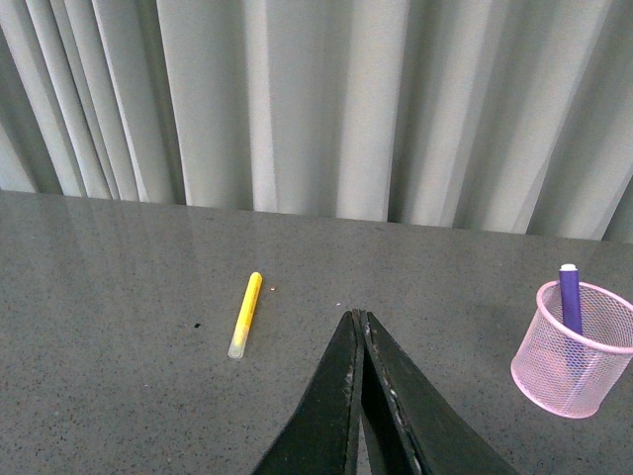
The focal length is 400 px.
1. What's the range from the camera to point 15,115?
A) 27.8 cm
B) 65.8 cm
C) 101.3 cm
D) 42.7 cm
B) 65.8 cm
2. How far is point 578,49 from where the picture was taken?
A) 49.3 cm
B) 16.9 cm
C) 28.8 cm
A) 49.3 cm
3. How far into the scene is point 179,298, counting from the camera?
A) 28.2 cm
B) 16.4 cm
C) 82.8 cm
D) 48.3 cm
D) 48.3 cm
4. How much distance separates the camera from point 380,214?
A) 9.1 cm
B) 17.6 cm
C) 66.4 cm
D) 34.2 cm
C) 66.4 cm
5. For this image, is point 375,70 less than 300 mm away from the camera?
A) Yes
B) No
B) No
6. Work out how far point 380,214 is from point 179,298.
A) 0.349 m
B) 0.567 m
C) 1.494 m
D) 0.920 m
A) 0.349 m
